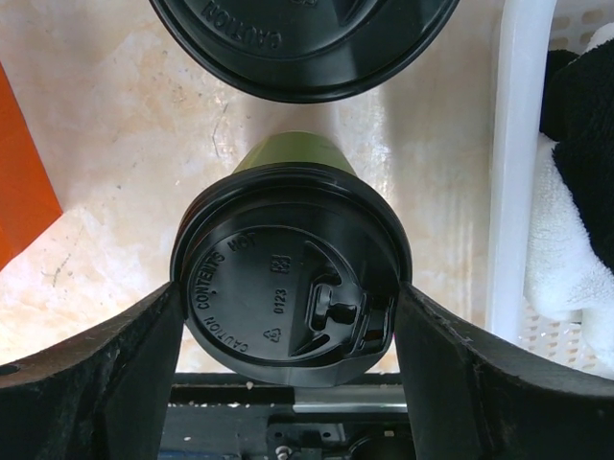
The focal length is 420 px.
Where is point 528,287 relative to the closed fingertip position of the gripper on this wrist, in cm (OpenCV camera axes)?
(9.4, 0.2, 1.7)

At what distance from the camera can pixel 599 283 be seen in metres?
0.156

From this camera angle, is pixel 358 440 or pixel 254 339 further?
pixel 358 440

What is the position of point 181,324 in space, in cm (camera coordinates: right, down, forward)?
(-4.2, 3.1, 13.6)

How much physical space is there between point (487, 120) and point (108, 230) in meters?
0.239

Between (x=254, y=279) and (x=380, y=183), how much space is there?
0.442 ft

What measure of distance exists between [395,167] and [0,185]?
0.692 ft

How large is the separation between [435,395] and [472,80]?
182mm

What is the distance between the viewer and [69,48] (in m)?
0.213

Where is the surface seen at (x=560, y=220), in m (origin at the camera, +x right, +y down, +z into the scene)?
(0.085, -0.003, 0.140)

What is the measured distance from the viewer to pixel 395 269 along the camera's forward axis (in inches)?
5.53

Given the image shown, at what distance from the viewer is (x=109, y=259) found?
27.4 centimetres

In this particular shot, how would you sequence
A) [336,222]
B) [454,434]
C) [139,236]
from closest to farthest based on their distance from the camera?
[454,434]
[336,222]
[139,236]

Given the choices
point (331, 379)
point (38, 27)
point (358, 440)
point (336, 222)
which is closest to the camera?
point (336, 222)

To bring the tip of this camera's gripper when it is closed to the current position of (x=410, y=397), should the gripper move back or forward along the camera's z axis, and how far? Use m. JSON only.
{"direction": "back", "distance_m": 0.024}

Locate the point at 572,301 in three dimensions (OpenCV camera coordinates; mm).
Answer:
(105, 28, 164)

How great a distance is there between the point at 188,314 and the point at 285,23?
0.099 m

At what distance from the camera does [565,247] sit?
0.146 m

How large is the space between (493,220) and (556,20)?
0.435 ft

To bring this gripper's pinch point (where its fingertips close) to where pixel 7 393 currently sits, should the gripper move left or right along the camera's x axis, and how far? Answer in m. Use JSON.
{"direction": "left", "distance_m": 0.034}

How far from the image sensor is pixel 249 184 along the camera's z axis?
136 mm

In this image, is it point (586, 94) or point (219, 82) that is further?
point (219, 82)

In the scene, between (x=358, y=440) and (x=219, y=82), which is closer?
(x=219, y=82)

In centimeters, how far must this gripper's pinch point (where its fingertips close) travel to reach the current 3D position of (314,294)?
1.0

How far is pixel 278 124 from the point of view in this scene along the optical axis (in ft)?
0.767

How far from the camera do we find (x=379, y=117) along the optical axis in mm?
233

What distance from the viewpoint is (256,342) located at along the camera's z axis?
15.3 centimetres
